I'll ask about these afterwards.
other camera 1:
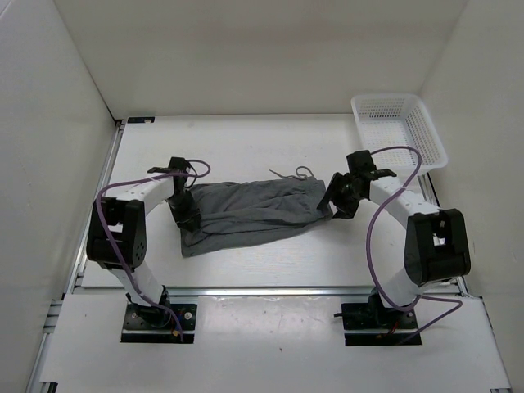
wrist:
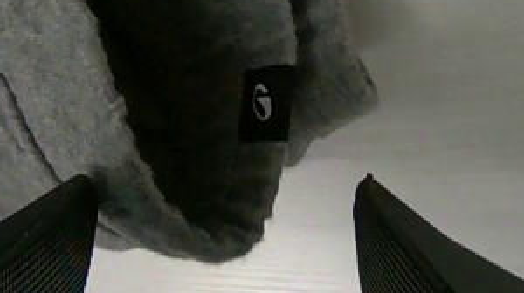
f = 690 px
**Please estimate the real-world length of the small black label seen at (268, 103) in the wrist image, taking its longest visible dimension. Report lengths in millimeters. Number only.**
18

